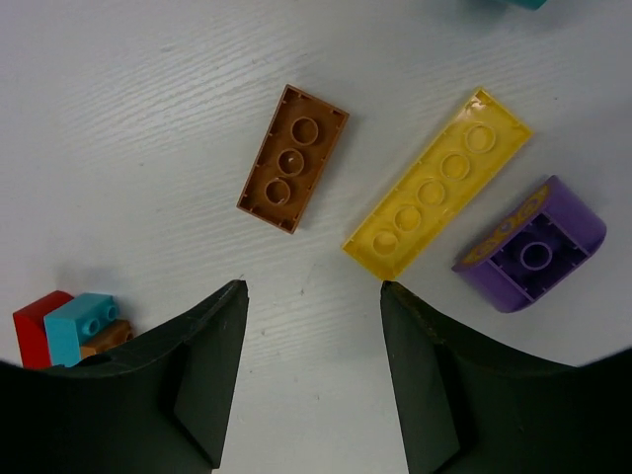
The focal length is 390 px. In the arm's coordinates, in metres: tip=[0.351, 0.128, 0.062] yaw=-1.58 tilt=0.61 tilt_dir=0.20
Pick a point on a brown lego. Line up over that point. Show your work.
Brown lego: at (306, 127)
Spot straight below the gripper: (329, 247)
Offset right in the image ≈ -0.010 m
Offset up in the image ≈ 0.061 m
Image right, in the arm's axes = (cos(yaw), sin(yaw)) = (cos(-1.58), sin(-1.58)) = (-0.009, -1.000)
Image up, in the arm's axes = (-sin(yaw), cos(yaw)) = (1.000, -0.009)
Move = offset right * image right + offset up * image up = -0.010 * (-0.009, -1.000) + 0.061 * (1.000, -0.009) = (0.061, 0.009) m
Goal = tip + move = (0.351, 0.128) + (0.061, 0.009) = (0.412, 0.137) m
Length of the move = sqrt(0.061^2 + 0.009^2) = 0.062 m
Lined up before the move (within 0.02 m)? 0.062 >= 0.02, so no
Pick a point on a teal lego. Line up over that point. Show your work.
Teal lego: at (73, 323)
Spot straight below the gripper: (329, 247)
Offset right in the image ≈ -0.133 m
Offset up in the image ≈ -0.037 m
Image right, in the arm's axes = (cos(yaw), sin(yaw)) = (cos(-1.58), sin(-1.58)) = (-0.009, -1.000)
Image up, in the arm's axes = (-sin(yaw), cos(yaw)) = (1.000, -0.009)
Move = offset right * image right + offset up * image up = -0.133 * (-0.009, -1.000) + (-0.037) * (1.000, -0.009) = (-0.036, 0.133) m
Goal = tip + move = (0.351, 0.128) + (-0.036, 0.133) = (0.315, 0.261) m
Length of the move = sqrt((-0.036)^2 + 0.133^2) = 0.138 m
Lined up before the move (within 0.02 m)? 0.138 >= 0.02, so no
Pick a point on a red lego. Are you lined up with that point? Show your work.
Red lego: at (30, 318)
Spot straight below the gripper: (329, 247)
Offset right in the image ≈ -0.160 m
Offset up in the image ≈ -0.036 m
Image right, in the arm's axes = (cos(yaw), sin(yaw)) = (cos(-1.58), sin(-1.58)) = (-0.009, -1.000)
Image up, in the arm's axes = (-sin(yaw), cos(yaw)) = (1.000, -0.009)
Move = offset right * image right + offset up * image up = -0.160 * (-0.009, -1.000) + (-0.036) * (1.000, -0.009) = (-0.035, 0.160) m
Goal = tip + move = (0.351, 0.128) + (-0.035, 0.160) = (0.316, 0.288) m
Length of the move = sqrt((-0.035)^2 + 0.160^2) = 0.164 m
Lined up (within 0.02 m)? 0.164 >= 0.02, so no
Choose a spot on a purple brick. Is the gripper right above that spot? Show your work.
Purple brick: at (551, 232)
Spot straight below the gripper: (329, 247)
Offset right in the image ≈ 0.099 m
Offset up in the image ≈ 0.016 m
Image right, in the arm's axes = (cos(yaw), sin(yaw)) = (cos(-1.58), sin(-1.58)) = (-0.009, -1.000)
Image up, in the arm's axes = (-sin(yaw), cos(yaw)) = (1.000, -0.009)
Move = offset right * image right + offset up * image up = 0.099 * (-0.009, -1.000) + 0.016 * (1.000, -0.009) = (0.015, -0.099) m
Goal = tip + move = (0.351, 0.128) + (0.015, -0.099) = (0.366, 0.029) m
Length of the move = sqrt(0.015^2 + (-0.099)^2) = 0.100 m
Lined up (within 0.02 m)? 0.100 >= 0.02, so no
